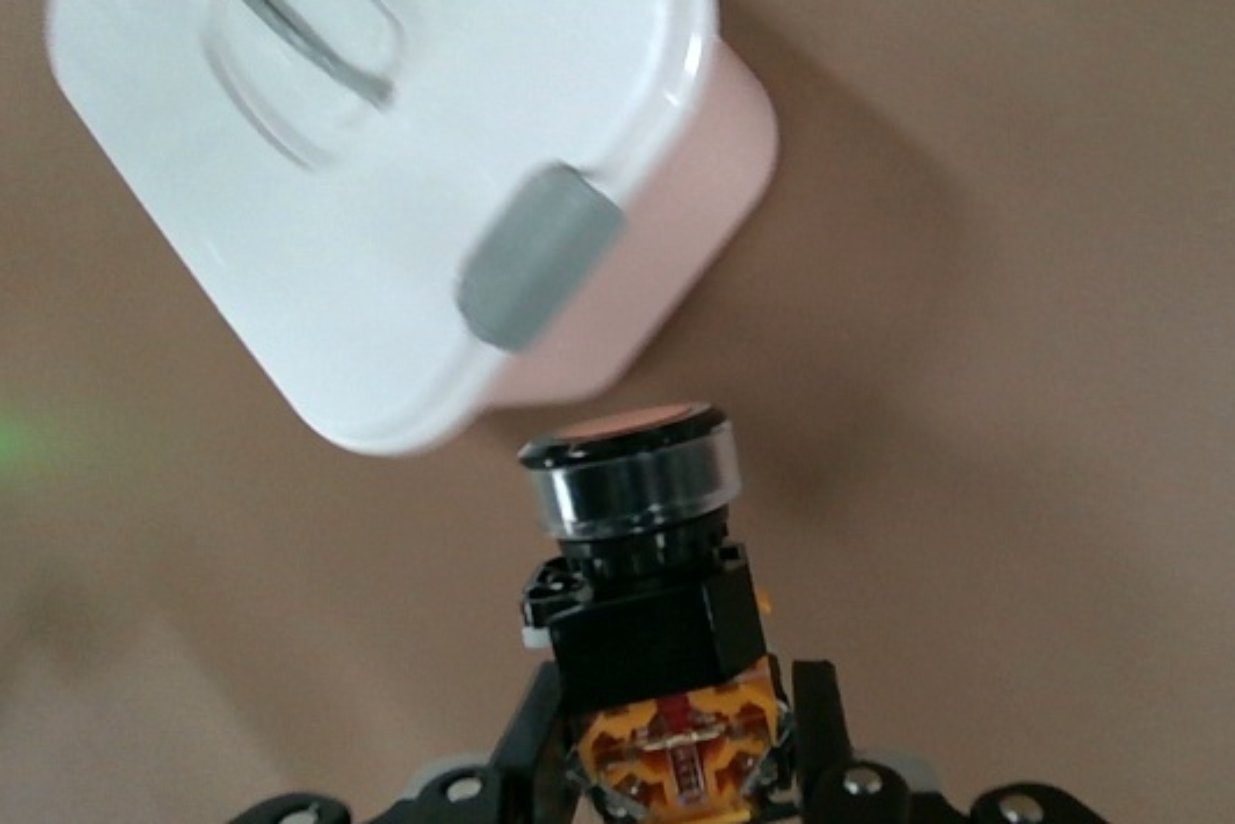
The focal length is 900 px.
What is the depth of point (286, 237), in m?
0.360
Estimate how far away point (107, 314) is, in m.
0.644
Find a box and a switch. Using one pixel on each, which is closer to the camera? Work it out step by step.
Box: pixel (342, 100), depth: about 35.1 cm
Switch: pixel (655, 586), depth: about 13.7 cm
Depths: 13.7 < 35.1
Closer to the camera: switch
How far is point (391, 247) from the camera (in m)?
0.335
